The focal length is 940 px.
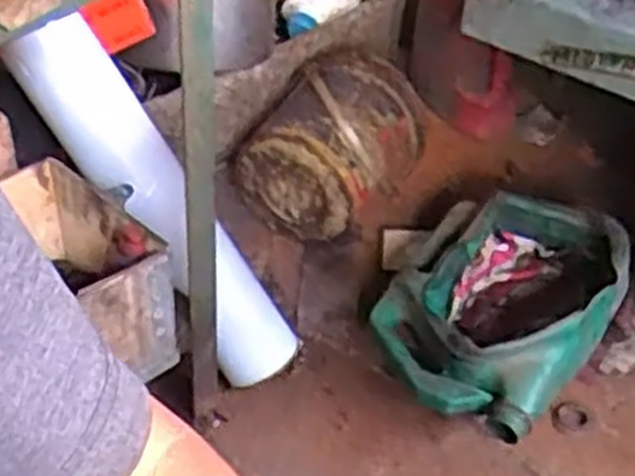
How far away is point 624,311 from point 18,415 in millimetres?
989

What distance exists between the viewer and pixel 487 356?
1.000 m

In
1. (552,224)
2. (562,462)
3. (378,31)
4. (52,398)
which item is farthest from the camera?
(378,31)

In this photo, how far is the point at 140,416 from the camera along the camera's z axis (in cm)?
30.4

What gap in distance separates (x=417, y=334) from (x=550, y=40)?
0.533m

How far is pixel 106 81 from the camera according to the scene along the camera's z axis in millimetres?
1004

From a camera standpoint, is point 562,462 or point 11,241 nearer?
point 11,241

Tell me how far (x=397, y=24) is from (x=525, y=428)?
31.36 inches

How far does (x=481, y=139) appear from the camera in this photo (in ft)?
5.027

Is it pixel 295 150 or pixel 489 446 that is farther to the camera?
pixel 295 150

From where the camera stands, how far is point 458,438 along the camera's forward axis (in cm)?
106.7

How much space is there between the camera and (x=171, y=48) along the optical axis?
3.861ft

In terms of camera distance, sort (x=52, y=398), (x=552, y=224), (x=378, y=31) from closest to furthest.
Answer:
(x=52, y=398)
(x=552, y=224)
(x=378, y=31)

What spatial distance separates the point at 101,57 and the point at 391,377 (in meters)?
0.498

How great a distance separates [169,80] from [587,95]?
0.610m

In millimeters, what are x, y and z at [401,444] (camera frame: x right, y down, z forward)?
(94, 234, 1083)

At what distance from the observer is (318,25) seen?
143.7cm

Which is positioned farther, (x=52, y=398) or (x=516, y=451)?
(x=516, y=451)

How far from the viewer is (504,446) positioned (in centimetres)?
104.4

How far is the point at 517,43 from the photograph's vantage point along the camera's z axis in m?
0.613

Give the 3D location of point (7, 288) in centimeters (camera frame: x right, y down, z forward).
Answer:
(-9.4, 1.5, 27.7)

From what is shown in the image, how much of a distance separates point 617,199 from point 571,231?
0.287m

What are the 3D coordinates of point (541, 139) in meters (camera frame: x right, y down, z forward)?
(0.338, -0.150, 1.500)
